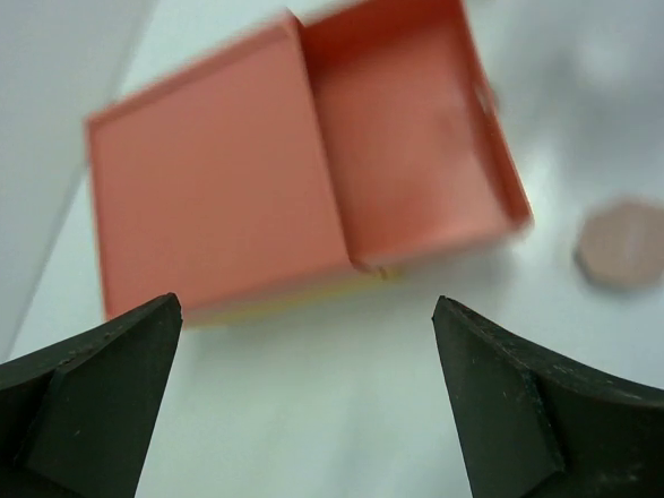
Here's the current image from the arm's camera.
- Measured from the camera, is the surface at (x=465, y=100) farther than the surface at (x=208, y=481)?
= no
- Tell me: the surface at (x=655, y=462) or the surface at (x=445, y=470), which is nearer the camera?
= surface at (x=655, y=462)
- Estimate the camera's range to the surface at (x=619, y=314). Use centimetres. Digits only.
= 33.6
- What's the straight distance from the surface at (x=453, y=474) over to the surface at (x=208, y=481)? Use centimetres. Digits only.
= 24.8
- For this image, determine the depth of the surface at (x=453, y=474). Use centimetres. Digits only.
= 36.5
- I'd like to know the distance between the surface at (x=619, y=314) and the surface at (x=399, y=429). Use centimetres. Digits only.
= 19.9
- What is the distance between the camera and the surface at (x=399, y=429)? Use centimetres. Digits only.
= 38.6
